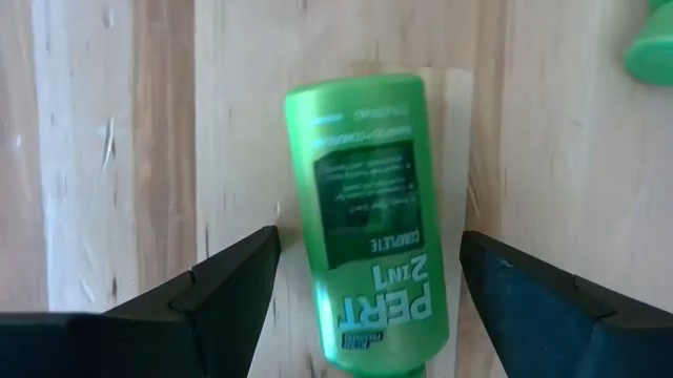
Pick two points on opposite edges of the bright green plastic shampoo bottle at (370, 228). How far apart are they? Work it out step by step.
Physical size ~ 3.2 cm
Endpoints: (304, 236), (436, 221)
Apparent size = sqrt((436 - 304)**2 + (236 - 221)**2) = 133 px
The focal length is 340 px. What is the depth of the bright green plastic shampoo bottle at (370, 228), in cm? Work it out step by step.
Depth = focal length * physical size / apparent size = 340 * 3.2 / 133 = 8.2 cm
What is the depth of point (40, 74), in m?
0.085
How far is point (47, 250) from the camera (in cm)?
9.1
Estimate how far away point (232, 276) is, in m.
0.073
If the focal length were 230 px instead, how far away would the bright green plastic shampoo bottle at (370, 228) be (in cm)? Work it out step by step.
Depth = focal length * physical size / apparent size = 230 * 3.2 / 133 = 5.5 cm
